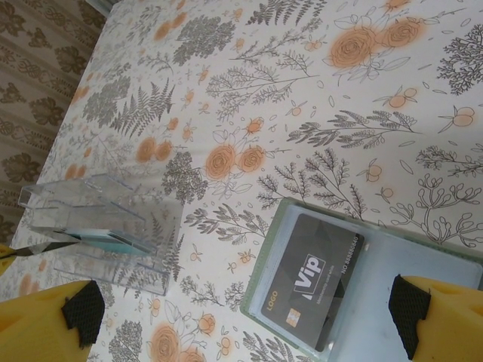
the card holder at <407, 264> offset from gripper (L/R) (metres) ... right 0.103
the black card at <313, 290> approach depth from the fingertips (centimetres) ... 9.0
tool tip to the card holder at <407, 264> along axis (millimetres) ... 75
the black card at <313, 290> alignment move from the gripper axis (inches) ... right 2.0, then down 3.6
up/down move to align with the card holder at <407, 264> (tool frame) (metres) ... down 0.054
